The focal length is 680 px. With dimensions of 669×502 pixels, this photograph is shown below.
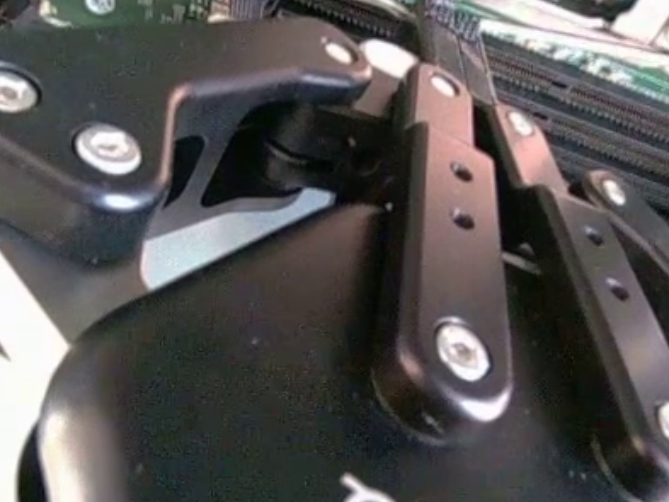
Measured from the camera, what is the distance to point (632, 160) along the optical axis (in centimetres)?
16.8

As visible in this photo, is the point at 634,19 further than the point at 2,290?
Yes

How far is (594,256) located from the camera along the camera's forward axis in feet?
0.278

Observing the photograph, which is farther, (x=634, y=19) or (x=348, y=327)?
(x=634, y=19)

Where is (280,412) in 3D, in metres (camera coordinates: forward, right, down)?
(0.056, -0.004, 0.013)

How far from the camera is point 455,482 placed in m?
0.057

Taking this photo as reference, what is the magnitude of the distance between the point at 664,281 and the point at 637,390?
3.4cm

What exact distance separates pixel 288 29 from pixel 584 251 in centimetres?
5.3

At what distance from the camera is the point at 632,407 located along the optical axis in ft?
0.212

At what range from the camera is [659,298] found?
94mm

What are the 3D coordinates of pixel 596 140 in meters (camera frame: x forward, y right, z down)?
(0.166, 0.066, -0.028)

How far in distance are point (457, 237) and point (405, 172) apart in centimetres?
1.4

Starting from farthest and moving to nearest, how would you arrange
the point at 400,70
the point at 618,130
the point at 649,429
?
the point at 618,130, the point at 400,70, the point at 649,429

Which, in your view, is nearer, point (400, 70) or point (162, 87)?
point (162, 87)

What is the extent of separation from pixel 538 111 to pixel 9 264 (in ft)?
0.432

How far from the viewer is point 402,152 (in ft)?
0.301

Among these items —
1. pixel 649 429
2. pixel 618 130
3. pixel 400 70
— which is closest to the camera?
pixel 649 429

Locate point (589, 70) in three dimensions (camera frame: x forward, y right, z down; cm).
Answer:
(15.4, 5.9, -4.2)

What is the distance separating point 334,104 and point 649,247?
51 mm

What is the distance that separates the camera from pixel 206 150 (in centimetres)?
9.4

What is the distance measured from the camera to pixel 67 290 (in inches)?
2.62

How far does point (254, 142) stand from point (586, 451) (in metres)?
0.065

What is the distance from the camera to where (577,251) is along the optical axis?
0.273 ft
